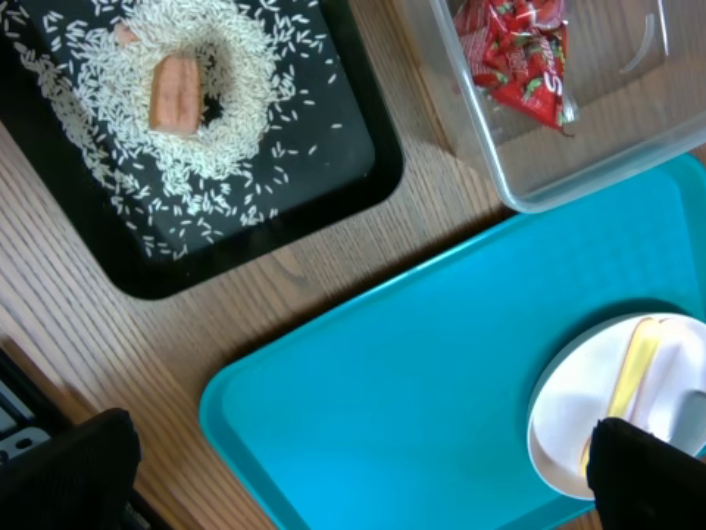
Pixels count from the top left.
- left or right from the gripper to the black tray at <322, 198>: left
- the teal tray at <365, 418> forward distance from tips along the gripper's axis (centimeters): 22.0
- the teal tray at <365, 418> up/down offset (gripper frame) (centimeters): down: 20.6
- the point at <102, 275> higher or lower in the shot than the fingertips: higher
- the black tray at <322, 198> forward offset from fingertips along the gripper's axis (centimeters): 23.2
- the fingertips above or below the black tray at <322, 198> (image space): below
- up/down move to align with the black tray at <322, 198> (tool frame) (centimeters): down: 2.6
